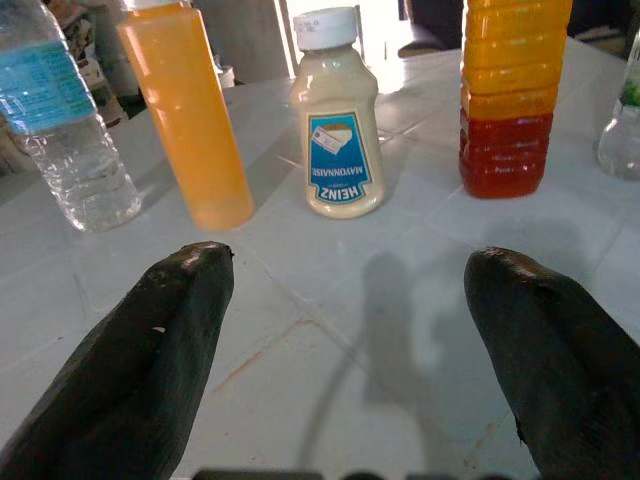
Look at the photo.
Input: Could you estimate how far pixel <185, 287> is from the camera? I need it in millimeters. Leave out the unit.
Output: 74
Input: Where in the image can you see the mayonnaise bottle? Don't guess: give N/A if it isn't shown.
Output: <334, 130>
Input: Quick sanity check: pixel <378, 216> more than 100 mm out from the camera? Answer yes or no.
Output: yes
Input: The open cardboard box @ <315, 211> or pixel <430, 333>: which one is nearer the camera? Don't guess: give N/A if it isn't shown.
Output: N/A
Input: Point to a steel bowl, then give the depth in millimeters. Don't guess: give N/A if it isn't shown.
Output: N/A
